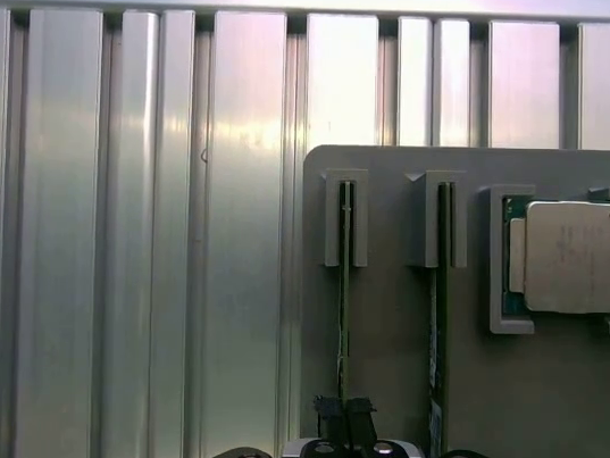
Length of the straight line joining pixel (86,404) and pixel (314,92), in m?
I'd say 0.165 meters.

Does pixel (543,240) appear closer to the camera than pixel (314,92) in this picture?
yes

how far away is pixel (484,56) from the camera in this shot
(Unit: m)
I'd estimate 0.197 meters.

